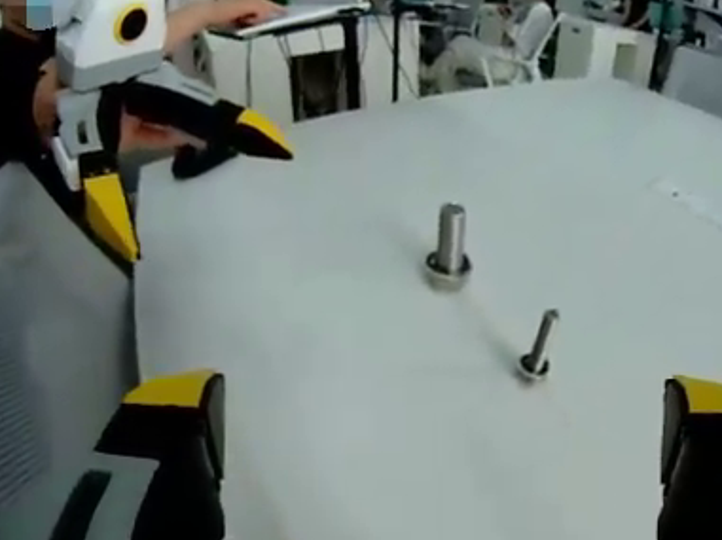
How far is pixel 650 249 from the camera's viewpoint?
1.033 ft

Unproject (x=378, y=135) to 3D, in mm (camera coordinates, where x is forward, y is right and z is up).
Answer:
(558, 22, 193)

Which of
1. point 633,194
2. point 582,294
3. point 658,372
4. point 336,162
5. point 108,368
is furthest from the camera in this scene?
point 336,162

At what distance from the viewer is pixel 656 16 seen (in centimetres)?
234.3

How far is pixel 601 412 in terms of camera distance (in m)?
0.206

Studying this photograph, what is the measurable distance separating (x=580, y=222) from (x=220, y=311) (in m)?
0.344

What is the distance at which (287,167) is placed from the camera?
494mm

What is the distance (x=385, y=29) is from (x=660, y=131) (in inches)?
73.61

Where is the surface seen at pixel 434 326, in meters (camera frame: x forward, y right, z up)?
(0.280, 0.051, -0.041)

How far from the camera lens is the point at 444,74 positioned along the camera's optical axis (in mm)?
2203

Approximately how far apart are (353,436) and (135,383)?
175mm

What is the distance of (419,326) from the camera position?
282mm

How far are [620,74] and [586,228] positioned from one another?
366.1 centimetres

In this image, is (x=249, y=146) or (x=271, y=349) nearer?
(x=249, y=146)

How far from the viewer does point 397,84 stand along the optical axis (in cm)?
195.8

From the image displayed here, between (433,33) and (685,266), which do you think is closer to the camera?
(685,266)

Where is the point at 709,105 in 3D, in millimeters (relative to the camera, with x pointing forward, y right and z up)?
(669, 876, 390)

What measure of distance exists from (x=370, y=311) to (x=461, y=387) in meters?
0.090

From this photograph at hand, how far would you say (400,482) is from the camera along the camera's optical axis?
196 millimetres

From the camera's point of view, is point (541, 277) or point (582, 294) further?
point (541, 277)

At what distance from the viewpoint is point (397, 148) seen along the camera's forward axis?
0.518 m

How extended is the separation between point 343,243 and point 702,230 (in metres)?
0.391

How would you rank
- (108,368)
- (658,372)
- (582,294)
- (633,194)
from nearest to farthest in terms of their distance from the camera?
(658,372), (108,368), (582,294), (633,194)
